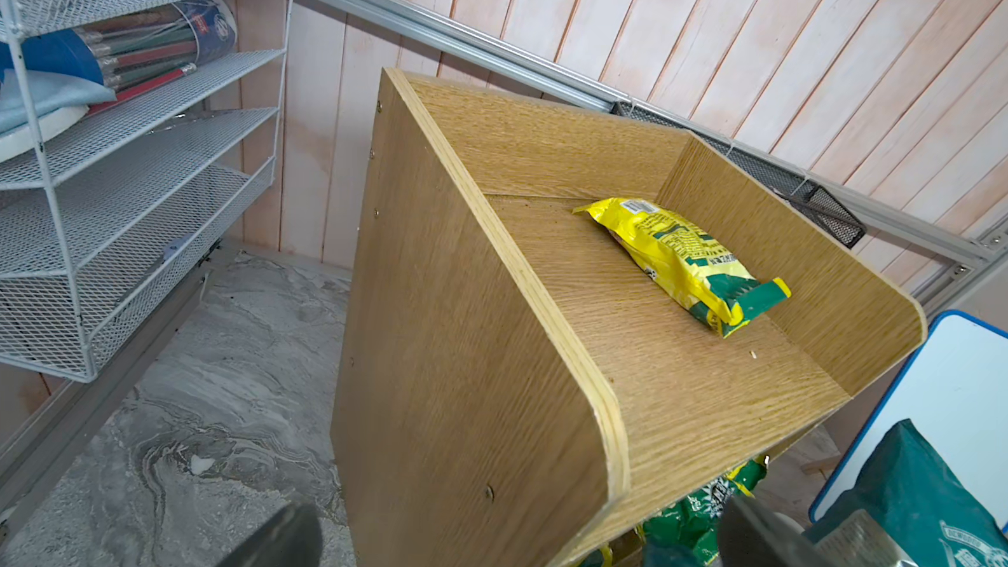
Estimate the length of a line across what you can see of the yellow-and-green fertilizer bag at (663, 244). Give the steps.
Physical size ≈ 14.2 cm
Opposite edges: (603, 200), (759, 314)
Size in the image = √((759 − 603)² + (314 − 200)²) = 193 px
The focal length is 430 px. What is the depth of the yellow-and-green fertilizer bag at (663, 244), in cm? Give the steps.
Depth = focal length × physical size / size in the image = 430 × 14.2 / 193 = 31.6 cm
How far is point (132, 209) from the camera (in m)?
0.334
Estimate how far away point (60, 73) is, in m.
0.298
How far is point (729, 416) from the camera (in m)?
0.256
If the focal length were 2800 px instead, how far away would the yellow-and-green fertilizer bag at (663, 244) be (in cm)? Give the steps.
Depth = focal length × physical size / size in the image = 2800 × 14.2 / 193 = 206.0 cm
